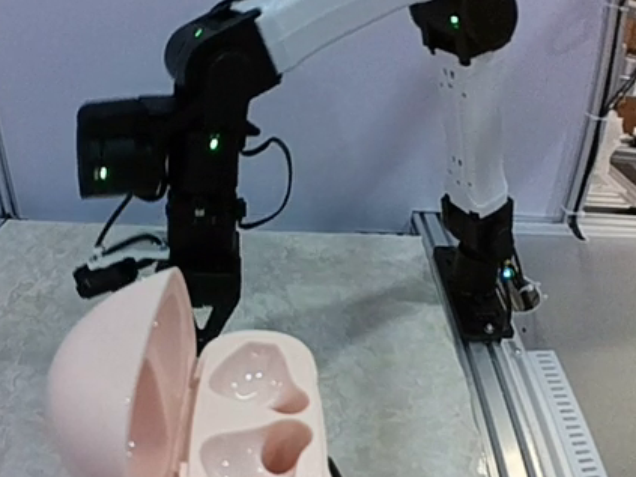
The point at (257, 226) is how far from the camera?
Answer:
About 0.844 m.
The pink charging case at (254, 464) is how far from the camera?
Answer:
About 0.068 m.
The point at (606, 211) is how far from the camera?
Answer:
About 0.913 m.
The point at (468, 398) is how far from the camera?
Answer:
About 0.518 m.
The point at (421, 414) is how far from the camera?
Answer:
About 0.500 m.
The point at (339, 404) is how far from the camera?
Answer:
About 0.507 m.
